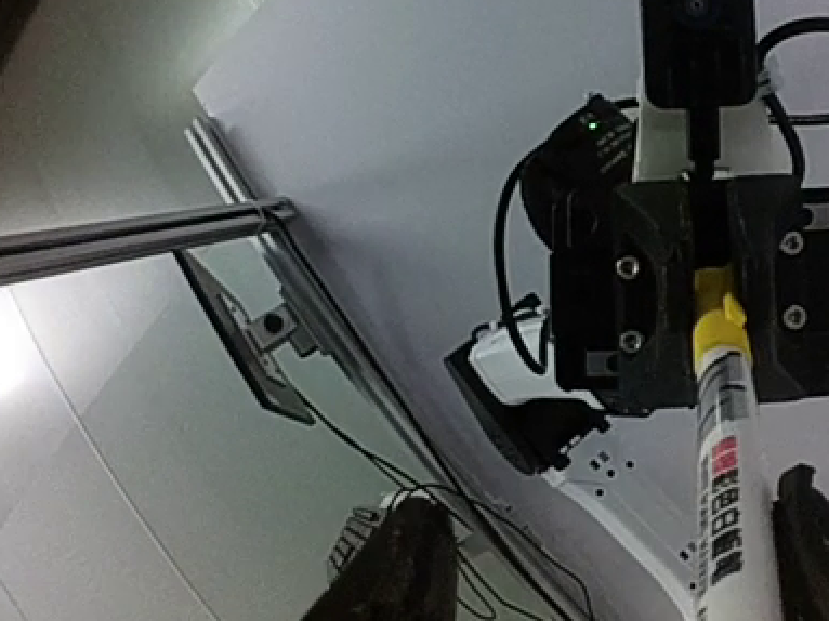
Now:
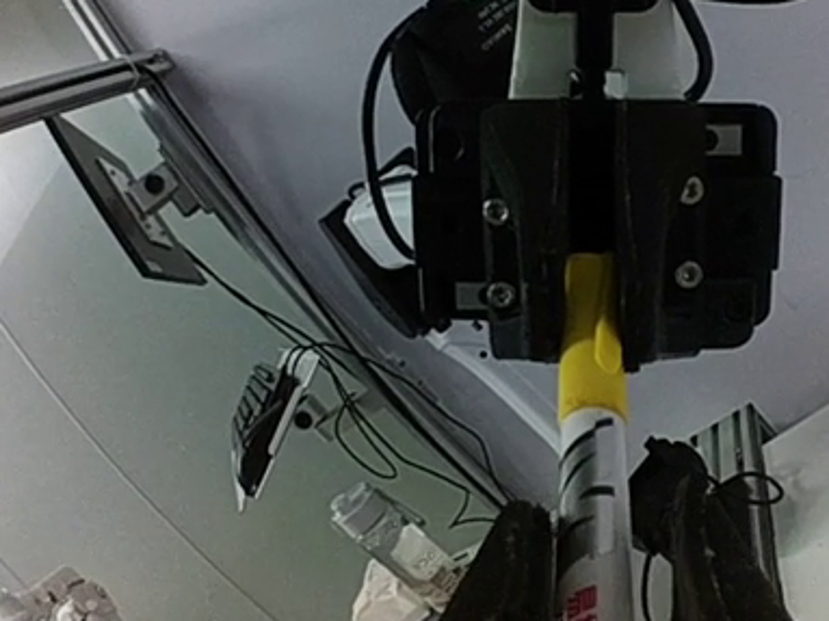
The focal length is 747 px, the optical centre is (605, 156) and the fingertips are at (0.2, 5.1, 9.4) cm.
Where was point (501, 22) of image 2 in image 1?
[617, 149]
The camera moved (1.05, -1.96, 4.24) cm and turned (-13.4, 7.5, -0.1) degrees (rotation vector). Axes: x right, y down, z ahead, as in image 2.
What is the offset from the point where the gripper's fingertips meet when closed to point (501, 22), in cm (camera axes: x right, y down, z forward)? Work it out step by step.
Match in image 1: (617, 149)
Lens distortion: too large to triangulate
Depth by eye ≈ 27.9 cm
Right of the camera = (x − centre x) × depth ÷ focal length = (501 − 605) × 27.9 ÷ 747 = -3.9 cm
Down from the camera = (y − centre y) × depth ÷ focal length = (22 − 156) × 27.9 ÷ 747 = -5.0 cm
Offset = (right, down, depth) − fingertips = (-3.9, -5.0, 27.9) − (0.2, 5.1, 9.4) = (-4.1, -10.1, 18.5) cm
If I closed now, would that point be between the fingertips? no
